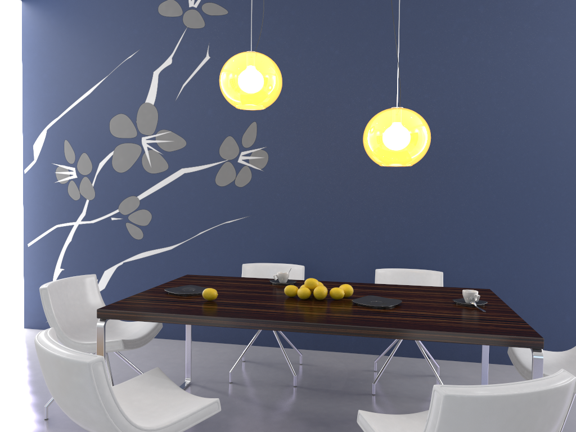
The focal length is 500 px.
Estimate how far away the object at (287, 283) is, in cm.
325.1
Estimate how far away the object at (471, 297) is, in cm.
269.7
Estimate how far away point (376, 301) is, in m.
2.668
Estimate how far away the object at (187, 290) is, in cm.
292.5
